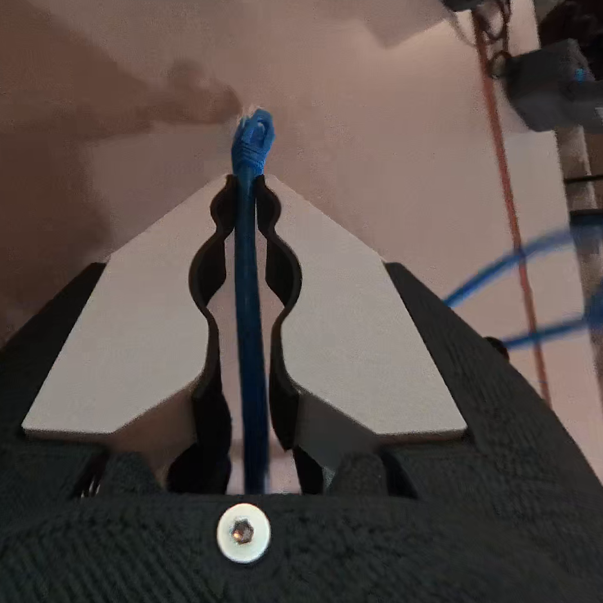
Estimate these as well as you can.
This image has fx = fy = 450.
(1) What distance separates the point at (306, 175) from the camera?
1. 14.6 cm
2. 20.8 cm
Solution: 2.
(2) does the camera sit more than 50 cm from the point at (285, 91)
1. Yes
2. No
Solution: 2.
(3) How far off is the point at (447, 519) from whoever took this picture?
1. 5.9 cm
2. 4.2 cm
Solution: 1.
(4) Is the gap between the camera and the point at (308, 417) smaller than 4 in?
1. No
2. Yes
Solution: 2.
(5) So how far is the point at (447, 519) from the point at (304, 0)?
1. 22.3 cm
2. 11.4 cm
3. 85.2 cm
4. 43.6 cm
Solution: 1.
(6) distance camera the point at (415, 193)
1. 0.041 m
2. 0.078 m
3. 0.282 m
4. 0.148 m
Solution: 3.
